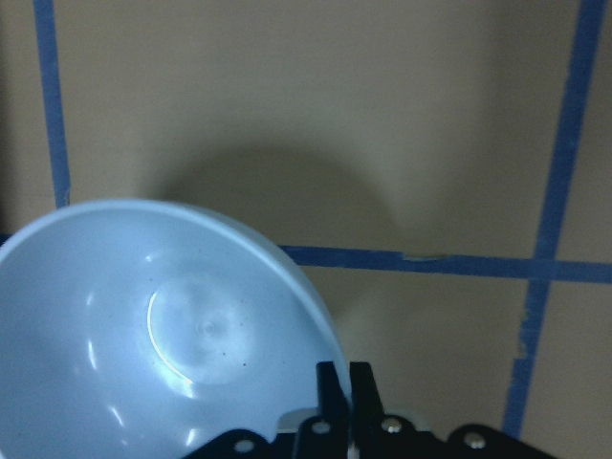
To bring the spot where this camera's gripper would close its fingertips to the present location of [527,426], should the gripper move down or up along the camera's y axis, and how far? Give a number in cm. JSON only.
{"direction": "down", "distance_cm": 4.2}

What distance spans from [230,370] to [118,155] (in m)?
0.119

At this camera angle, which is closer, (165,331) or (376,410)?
(376,410)

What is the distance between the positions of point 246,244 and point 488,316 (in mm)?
125

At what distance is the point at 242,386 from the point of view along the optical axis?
201 millimetres

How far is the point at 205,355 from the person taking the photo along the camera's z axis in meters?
0.204

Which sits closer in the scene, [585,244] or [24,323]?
[24,323]

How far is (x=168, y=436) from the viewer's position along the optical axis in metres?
0.193

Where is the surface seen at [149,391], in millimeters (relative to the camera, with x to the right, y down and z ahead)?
(-71, 72, 199)

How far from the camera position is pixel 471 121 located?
0.195 metres

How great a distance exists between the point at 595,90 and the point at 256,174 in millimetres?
151

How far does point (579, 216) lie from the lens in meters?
0.198

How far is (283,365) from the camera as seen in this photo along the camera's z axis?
194 millimetres

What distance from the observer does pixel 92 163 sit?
0.734 ft

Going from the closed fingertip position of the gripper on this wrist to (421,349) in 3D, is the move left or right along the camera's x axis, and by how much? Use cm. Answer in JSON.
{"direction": "right", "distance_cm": 4.5}

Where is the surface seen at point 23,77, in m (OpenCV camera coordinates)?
(-0.140, -0.076, 0.217)

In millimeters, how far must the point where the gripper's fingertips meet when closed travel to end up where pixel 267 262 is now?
54

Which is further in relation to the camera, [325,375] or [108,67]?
[108,67]

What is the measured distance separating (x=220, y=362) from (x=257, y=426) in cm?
3.3

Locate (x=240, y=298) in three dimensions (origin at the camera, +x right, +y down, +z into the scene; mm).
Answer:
(-30, 30, 195)

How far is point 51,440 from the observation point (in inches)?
6.77

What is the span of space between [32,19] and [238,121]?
4.32 inches

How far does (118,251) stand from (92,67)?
9.6cm

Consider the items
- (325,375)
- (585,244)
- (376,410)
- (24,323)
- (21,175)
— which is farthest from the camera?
(21,175)

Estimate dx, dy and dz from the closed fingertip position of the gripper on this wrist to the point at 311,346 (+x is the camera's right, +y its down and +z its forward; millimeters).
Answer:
(-11, -9, 24)

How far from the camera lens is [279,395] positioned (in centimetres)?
19.3

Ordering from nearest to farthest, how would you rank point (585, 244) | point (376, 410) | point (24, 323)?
point (376, 410), point (24, 323), point (585, 244)
